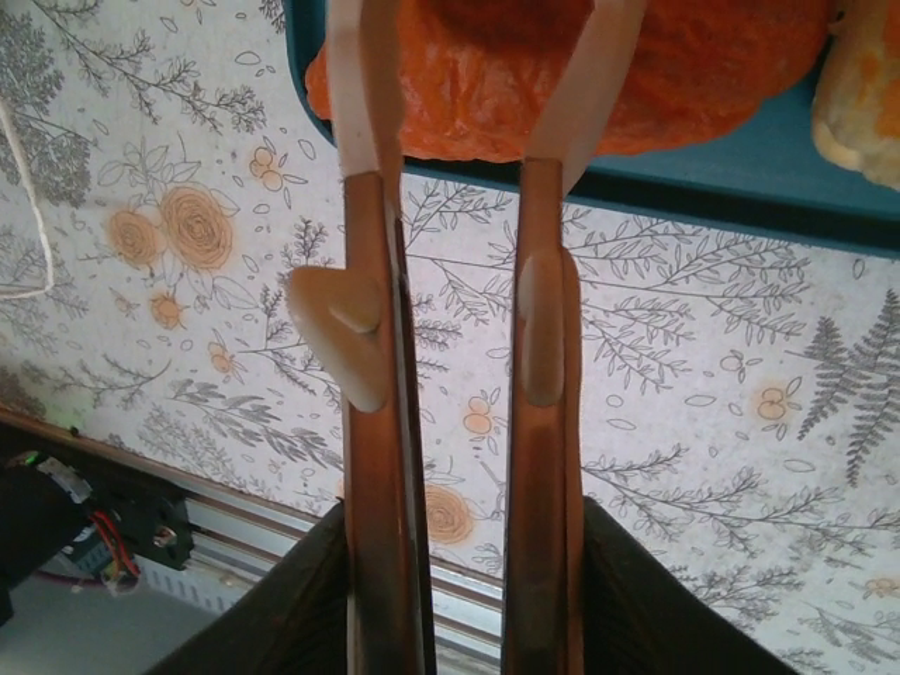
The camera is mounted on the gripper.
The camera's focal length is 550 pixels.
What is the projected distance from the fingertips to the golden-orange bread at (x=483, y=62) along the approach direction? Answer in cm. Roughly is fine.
8 cm.
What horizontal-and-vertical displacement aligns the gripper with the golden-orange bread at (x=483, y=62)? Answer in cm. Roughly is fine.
Right: 1 cm, up: 7 cm.
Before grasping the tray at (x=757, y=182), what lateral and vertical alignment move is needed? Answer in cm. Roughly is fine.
Right: 9 cm, up: 4 cm.
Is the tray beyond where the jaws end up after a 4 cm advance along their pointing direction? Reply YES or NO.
YES.
